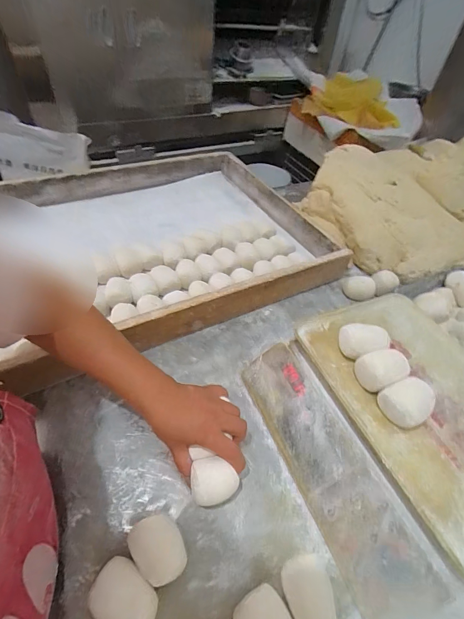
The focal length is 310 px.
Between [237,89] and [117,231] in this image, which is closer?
[117,231]

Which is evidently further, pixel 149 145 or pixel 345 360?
pixel 149 145

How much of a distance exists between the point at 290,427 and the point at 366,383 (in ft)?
0.389

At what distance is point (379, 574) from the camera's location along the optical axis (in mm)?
334

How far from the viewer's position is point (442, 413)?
1.311ft

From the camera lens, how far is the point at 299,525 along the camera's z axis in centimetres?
38.4

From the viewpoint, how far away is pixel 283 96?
5.513 feet

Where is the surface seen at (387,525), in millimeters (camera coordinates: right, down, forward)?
(170, 237, 342)

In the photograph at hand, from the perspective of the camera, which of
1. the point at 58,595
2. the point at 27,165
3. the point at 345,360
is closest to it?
the point at 58,595

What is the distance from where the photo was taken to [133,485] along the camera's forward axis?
0.399 m

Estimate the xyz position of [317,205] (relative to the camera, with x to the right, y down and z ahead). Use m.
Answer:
(0.215, -0.261, 0.779)

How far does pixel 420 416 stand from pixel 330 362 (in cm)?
12.3

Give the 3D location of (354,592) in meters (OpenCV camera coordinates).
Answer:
(0.135, 0.310, 0.342)

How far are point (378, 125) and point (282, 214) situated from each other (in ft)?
3.812

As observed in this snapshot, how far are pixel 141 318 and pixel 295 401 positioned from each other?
0.263 m

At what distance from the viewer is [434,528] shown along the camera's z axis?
0.308 metres

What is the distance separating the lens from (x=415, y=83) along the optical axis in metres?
1.914

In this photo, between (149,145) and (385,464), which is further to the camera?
(149,145)

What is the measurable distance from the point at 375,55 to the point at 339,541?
2377 millimetres

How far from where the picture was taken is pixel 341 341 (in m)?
0.433

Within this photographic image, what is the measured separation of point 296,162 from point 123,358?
181.7 cm

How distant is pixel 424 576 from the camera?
0.314 metres

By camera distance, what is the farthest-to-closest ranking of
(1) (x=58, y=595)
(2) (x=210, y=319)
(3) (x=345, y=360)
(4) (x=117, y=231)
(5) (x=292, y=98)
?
(5) (x=292, y=98) > (4) (x=117, y=231) > (2) (x=210, y=319) > (3) (x=345, y=360) > (1) (x=58, y=595)
